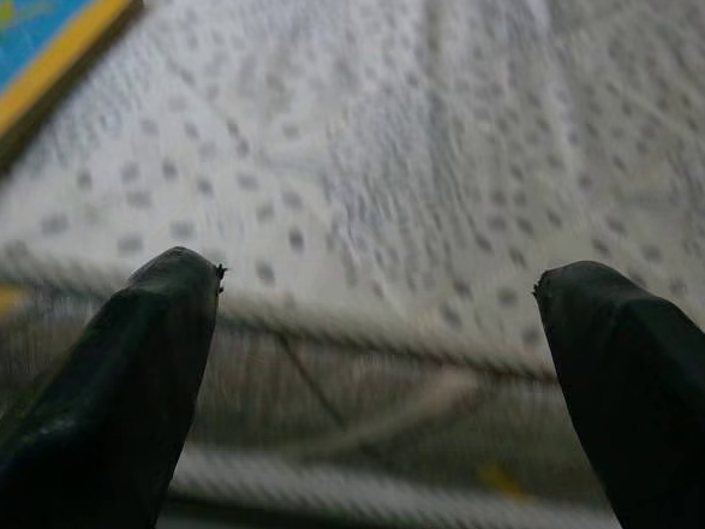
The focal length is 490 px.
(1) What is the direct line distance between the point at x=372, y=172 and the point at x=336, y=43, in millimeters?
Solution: That's roughly 94 mm.
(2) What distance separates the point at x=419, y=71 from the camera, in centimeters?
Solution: Roughly 25.4 cm.
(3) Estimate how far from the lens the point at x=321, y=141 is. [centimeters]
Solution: 21.2 cm from the camera.
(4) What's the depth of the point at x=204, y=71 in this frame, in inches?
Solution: It's about 8.9 in away.
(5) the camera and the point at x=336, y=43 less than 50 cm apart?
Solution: Yes
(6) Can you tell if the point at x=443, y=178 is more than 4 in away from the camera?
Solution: Yes
